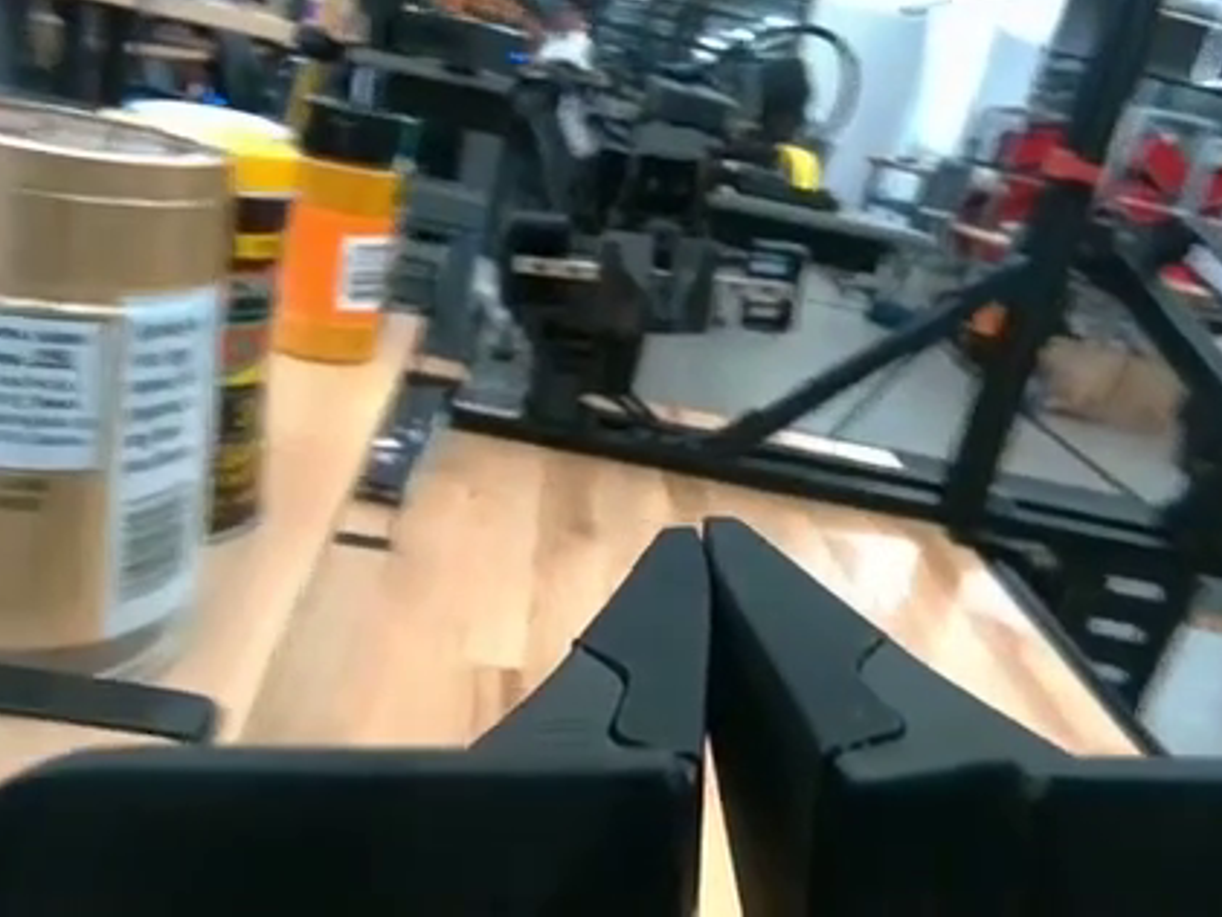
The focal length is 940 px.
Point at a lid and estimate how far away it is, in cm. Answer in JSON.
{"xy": [349, 134], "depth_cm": 40.6}
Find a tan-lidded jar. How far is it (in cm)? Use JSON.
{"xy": [53, 210], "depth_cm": 16.0}
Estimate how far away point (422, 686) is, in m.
0.457
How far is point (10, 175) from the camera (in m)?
0.157
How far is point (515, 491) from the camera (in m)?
0.701
